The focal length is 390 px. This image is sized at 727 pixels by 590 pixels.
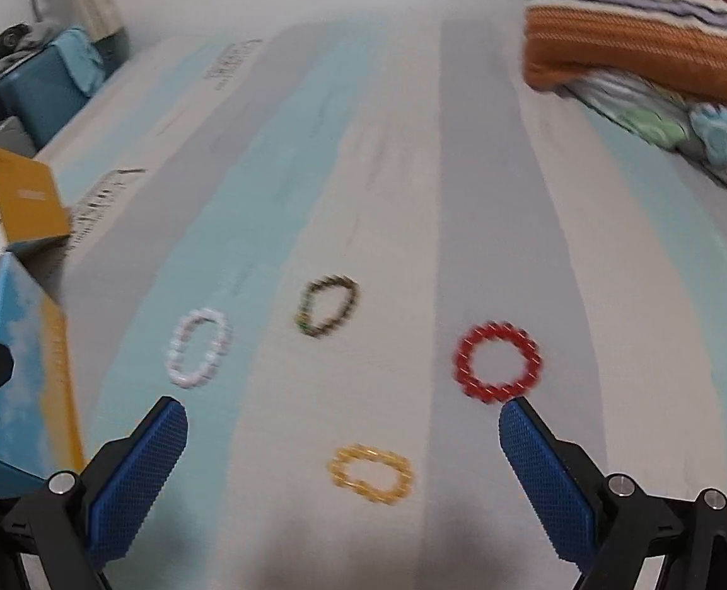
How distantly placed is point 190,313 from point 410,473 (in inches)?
9.79

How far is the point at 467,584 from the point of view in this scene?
0.200 meters

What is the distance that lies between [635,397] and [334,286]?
293mm

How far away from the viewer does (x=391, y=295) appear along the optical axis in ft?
1.153

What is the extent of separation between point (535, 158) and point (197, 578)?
0.615 meters

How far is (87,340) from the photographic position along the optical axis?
0.334 meters

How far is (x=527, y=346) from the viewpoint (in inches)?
11.91

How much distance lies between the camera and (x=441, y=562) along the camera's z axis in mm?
212

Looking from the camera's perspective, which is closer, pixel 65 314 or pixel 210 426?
pixel 210 426

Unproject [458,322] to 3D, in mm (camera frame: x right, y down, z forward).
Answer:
(82, 23, 329)

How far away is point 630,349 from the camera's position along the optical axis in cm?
29.5

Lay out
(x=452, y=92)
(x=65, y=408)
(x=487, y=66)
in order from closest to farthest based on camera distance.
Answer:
(x=65, y=408) → (x=452, y=92) → (x=487, y=66)

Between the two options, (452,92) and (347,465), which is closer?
(347,465)

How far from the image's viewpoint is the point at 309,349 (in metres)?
0.320

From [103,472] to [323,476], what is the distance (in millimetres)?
212

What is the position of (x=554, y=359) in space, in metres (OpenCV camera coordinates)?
(0.163, 0.054, 0.299)

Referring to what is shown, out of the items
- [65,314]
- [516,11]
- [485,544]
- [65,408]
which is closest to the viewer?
[485,544]

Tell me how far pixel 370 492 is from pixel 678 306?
0.363m

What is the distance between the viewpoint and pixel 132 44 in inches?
38.45

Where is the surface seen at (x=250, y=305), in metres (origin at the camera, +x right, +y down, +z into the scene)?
(-0.106, 0.009, 0.354)

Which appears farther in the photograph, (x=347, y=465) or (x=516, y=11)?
(x=516, y=11)

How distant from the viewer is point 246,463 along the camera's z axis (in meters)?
0.261

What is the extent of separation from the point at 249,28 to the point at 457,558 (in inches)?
51.11
